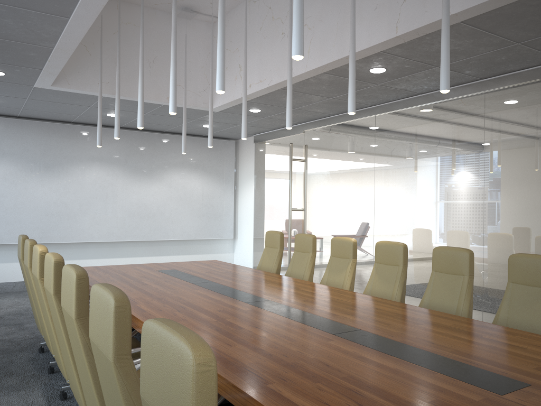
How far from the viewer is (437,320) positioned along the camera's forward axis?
370 centimetres

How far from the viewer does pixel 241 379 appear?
2.36m

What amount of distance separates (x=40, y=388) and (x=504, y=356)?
407cm

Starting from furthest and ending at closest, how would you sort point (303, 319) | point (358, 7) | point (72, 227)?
point (72, 227)
point (358, 7)
point (303, 319)

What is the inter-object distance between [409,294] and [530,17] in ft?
14.1

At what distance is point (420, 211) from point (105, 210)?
662cm

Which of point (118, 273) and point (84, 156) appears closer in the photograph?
point (118, 273)

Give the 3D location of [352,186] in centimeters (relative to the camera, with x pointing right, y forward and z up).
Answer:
(146, 835, 30)

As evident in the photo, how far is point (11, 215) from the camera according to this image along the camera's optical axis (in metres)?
9.21

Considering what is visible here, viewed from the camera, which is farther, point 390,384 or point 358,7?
point 358,7

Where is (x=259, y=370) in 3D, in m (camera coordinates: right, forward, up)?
(-0.06, 2.49, -0.89)

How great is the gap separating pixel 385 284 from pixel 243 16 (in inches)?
186

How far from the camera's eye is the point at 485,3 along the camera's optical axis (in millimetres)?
3914

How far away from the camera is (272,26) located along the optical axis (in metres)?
6.63

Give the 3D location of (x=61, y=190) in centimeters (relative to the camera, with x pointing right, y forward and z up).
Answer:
(-432, 969, 26)

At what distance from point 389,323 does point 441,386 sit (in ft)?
4.12

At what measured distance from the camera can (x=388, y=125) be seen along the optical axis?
7.66 meters

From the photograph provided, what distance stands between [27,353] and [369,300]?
405cm

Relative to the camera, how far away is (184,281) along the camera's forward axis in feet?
17.8

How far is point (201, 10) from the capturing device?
7.70 meters

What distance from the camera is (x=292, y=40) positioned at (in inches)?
107

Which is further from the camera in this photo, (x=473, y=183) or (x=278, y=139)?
(x=278, y=139)

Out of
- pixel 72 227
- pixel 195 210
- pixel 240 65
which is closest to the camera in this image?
pixel 240 65
